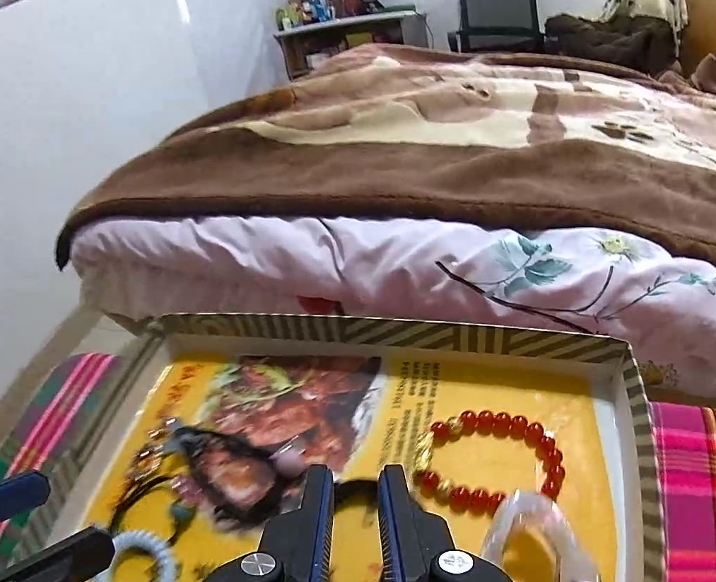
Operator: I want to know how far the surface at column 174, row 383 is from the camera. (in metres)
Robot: 0.296 m
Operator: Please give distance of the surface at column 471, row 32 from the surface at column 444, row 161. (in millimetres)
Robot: 1979 mm
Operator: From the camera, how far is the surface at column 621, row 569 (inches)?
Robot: 5.8 in
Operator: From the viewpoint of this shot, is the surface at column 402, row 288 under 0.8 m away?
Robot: Yes
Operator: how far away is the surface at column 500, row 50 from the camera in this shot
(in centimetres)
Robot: 197.6 cm
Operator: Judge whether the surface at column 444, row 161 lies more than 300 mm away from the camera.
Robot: Yes
